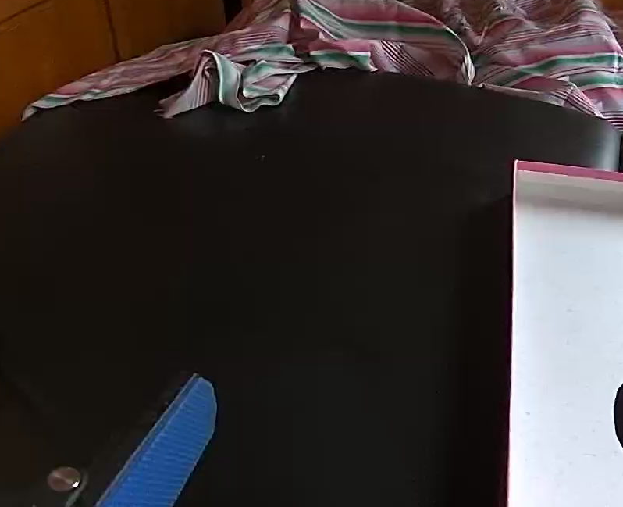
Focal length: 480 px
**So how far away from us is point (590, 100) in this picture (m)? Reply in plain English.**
The z-distance from the camera to point (590, 100) is 0.543 m.

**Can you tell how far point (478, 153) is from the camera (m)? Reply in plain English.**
The range from the camera to point (478, 153) is 0.441 m.

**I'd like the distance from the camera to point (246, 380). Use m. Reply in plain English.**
The depth of point (246, 380) is 0.287 m.

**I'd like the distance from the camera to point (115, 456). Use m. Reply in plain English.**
Point (115, 456) has a depth from the camera of 0.080 m.

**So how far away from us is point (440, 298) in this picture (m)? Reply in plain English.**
In camera coordinates, point (440, 298) has a depth of 0.312 m.

